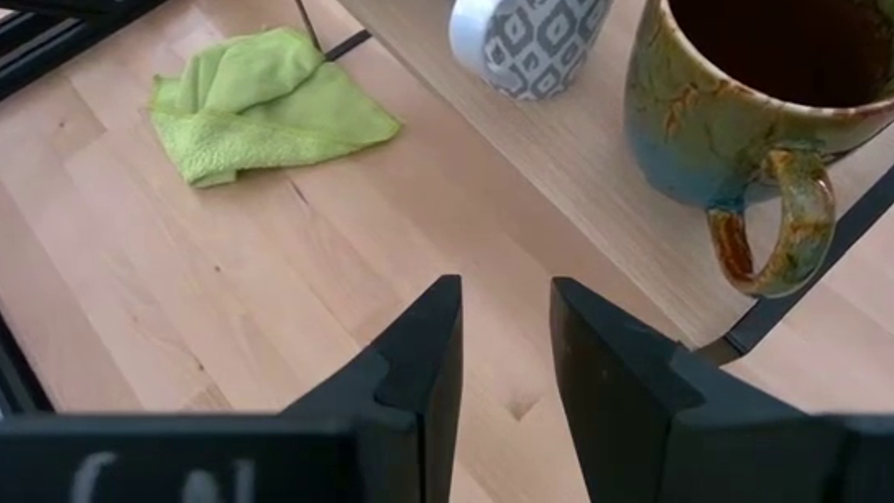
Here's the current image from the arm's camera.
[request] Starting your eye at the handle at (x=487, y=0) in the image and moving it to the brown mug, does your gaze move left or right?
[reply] right
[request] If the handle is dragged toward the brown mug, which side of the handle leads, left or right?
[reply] right
